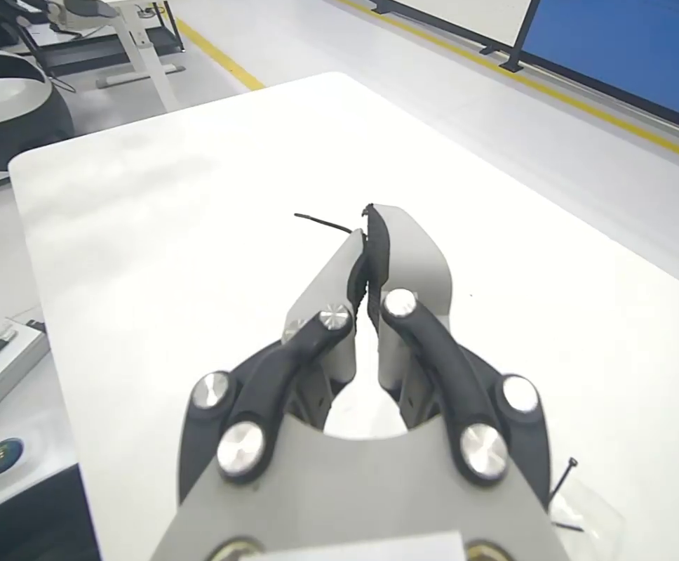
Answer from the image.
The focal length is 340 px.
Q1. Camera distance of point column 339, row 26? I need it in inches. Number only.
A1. 82.5

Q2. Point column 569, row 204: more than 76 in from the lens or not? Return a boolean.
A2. false

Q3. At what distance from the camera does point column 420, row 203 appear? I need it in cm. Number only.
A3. 42.4

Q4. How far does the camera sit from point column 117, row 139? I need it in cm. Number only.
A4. 49.9

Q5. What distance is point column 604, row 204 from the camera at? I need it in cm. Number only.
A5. 122.7

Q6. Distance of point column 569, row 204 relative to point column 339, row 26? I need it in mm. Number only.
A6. 2037

